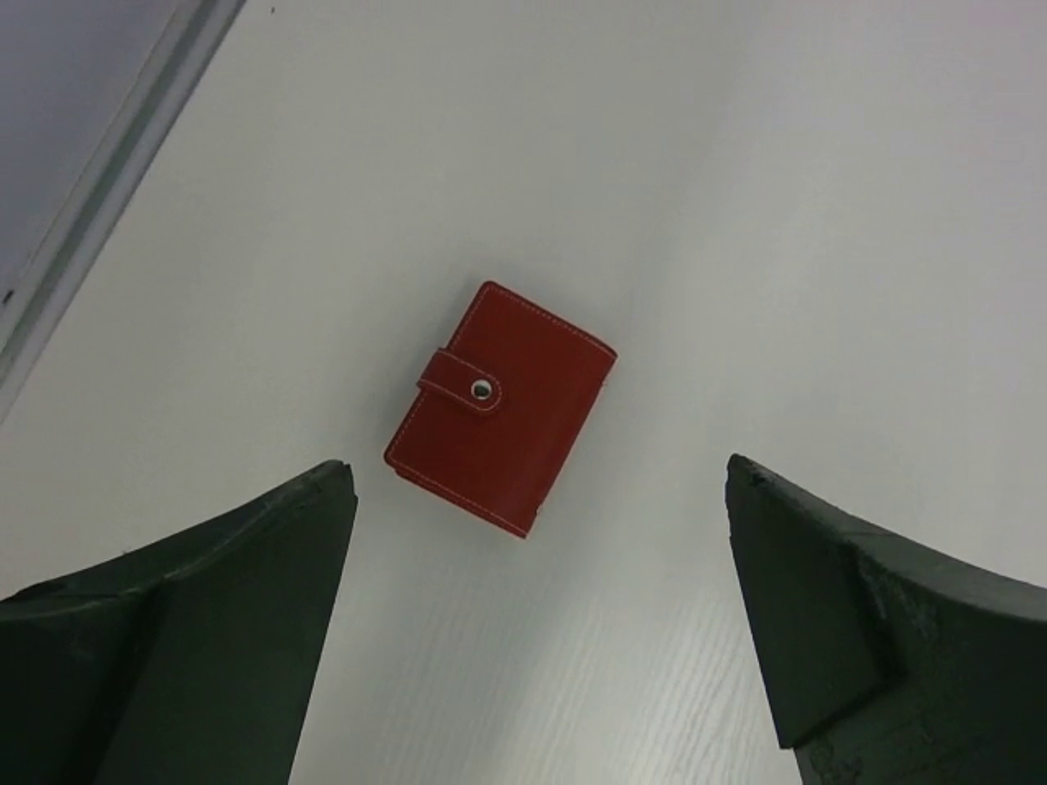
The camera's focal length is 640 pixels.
### the maroon leather card holder, width
80 millimetres.

